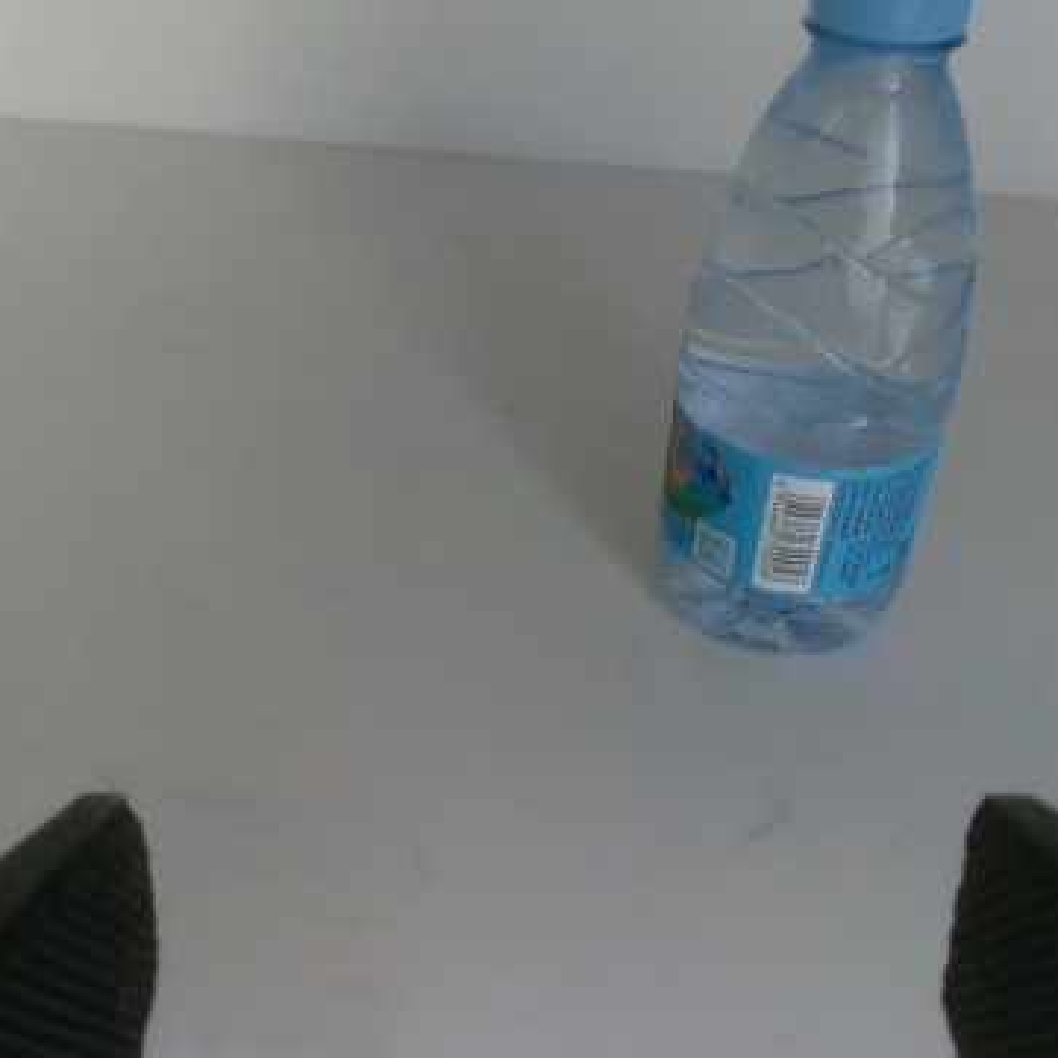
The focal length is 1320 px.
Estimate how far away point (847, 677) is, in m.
0.337
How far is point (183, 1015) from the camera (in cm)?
25.1
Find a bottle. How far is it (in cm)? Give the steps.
Pixel: (833, 283)
Edges: (691, 294), (962, 344)
Size in pixels = sqrt((962 - 691)^2 + (344 - 294)^2) = 276 px
Physical size: about 6.0 cm
Distance from the camera = focal length * physical size / size in pixels = 1320 * 6.0 / 276 = 28.7 cm
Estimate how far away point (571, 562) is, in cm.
37.3
